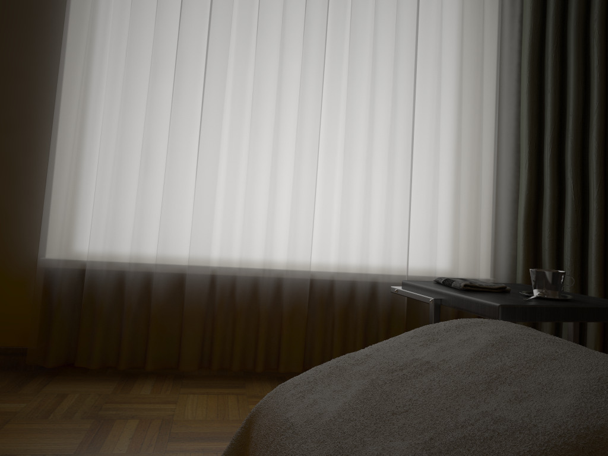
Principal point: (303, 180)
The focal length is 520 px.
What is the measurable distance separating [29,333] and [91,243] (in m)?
0.44

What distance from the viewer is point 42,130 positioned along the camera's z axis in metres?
2.32

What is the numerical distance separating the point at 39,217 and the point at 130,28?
916 mm

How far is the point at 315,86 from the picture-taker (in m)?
2.43

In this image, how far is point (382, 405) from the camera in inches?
31.7

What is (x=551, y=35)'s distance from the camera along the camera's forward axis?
244 cm

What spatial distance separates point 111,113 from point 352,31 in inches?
45.7

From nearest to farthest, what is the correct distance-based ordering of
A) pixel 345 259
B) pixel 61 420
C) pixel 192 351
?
pixel 61 420 < pixel 192 351 < pixel 345 259

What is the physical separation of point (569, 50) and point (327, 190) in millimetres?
1279

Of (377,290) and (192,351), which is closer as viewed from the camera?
(192,351)

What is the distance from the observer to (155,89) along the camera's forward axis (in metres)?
2.32

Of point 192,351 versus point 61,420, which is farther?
point 192,351

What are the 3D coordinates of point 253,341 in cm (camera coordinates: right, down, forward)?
(-22, 71, 232)

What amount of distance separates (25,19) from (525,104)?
7.63ft

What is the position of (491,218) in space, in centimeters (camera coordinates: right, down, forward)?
(91, 18, 255)

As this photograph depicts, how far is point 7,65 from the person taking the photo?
231 cm

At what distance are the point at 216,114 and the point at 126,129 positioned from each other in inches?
15.5

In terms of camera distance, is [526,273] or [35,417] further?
[526,273]

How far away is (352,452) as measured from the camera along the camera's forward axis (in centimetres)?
70

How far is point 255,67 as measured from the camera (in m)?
2.39

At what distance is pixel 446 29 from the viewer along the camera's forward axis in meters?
2.58

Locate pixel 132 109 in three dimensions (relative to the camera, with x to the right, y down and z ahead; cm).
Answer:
(-75, -31, 231)

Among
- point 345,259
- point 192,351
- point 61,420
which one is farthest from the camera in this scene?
point 345,259
